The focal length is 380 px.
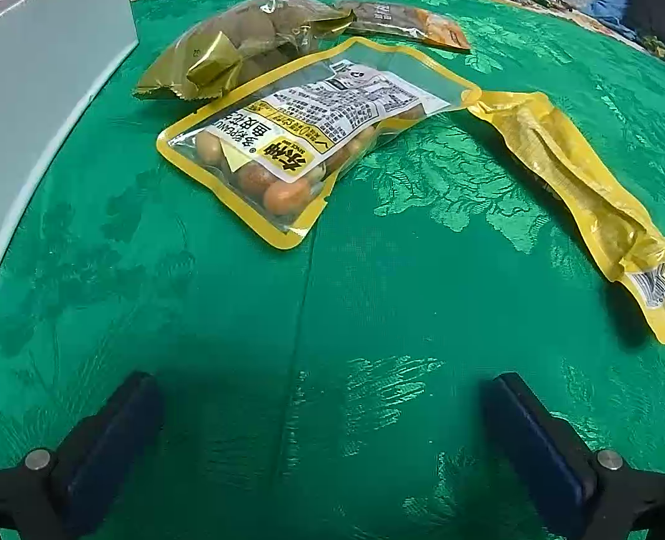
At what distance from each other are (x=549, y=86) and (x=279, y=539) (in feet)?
1.079

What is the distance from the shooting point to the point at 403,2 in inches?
13.79

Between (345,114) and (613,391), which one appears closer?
(613,391)

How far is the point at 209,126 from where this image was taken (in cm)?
15.9

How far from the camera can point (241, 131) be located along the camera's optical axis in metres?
0.153

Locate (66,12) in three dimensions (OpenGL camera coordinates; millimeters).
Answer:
(-170, 165, -159)

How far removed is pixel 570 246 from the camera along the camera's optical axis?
14.8 centimetres

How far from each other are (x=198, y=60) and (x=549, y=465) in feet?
0.665

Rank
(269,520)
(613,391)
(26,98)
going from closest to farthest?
(269,520) < (613,391) < (26,98)

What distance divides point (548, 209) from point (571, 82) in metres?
0.198

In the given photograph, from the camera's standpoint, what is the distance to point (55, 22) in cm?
15.0

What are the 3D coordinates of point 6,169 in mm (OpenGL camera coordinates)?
(-164, 50, -137)

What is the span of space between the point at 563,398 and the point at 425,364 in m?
0.052

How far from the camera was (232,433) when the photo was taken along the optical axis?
10.3 cm

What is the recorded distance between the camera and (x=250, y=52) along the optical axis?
0.163 m

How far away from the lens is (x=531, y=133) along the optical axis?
0.167 meters

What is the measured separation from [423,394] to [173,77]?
0.183 meters

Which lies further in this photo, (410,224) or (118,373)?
(410,224)

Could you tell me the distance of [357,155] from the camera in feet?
0.507

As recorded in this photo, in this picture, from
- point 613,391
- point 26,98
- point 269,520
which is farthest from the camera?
point 26,98

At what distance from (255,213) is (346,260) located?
39 mm

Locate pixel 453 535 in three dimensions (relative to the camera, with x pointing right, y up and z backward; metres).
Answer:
(0.035, -0.075, -0.086)

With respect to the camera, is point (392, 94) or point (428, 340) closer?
point (428, 340)
